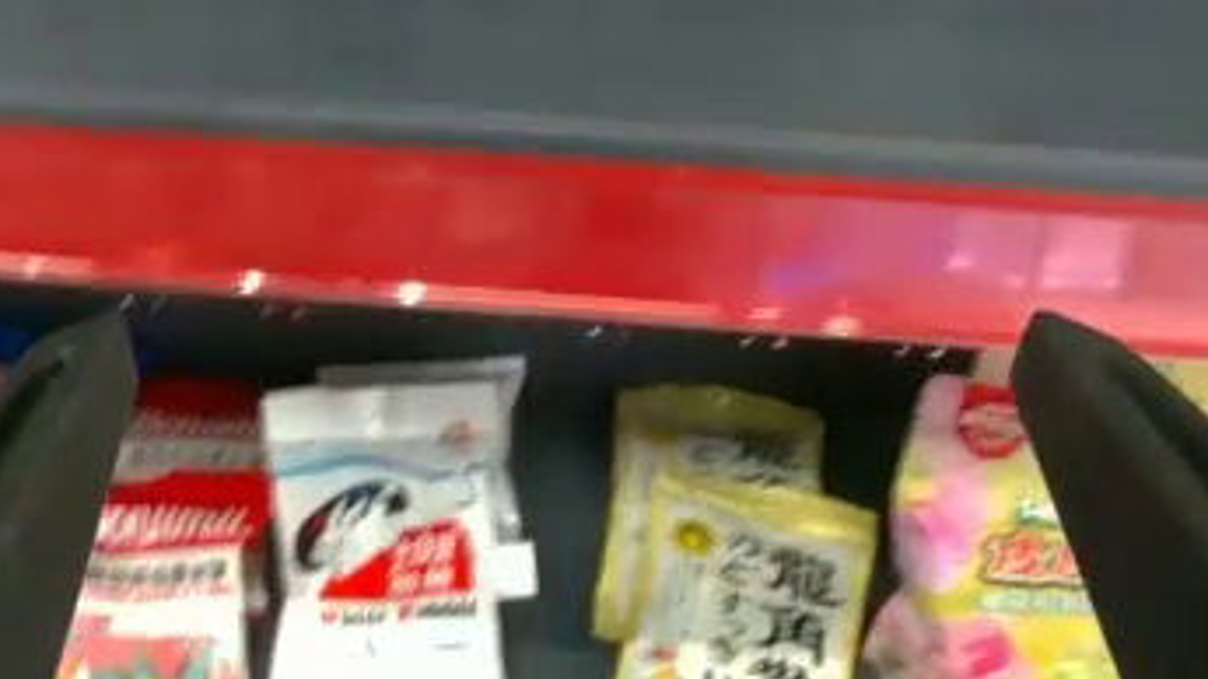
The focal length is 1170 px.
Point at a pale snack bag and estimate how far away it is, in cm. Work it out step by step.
Location: (737, 670)
Edges: (643, 610), (853, 665)
Apparent span = sqrt((853 - 643)**2 + (665 - 610)**2) = 217 px
Actual span ~ 11.8 cm
Distance from the camera = focal length * actual span / apparent span = 1170 * 11.8 / 217 = 63.6 cm
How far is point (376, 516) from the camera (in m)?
0.68
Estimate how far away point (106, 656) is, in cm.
65.1
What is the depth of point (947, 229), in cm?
29.2
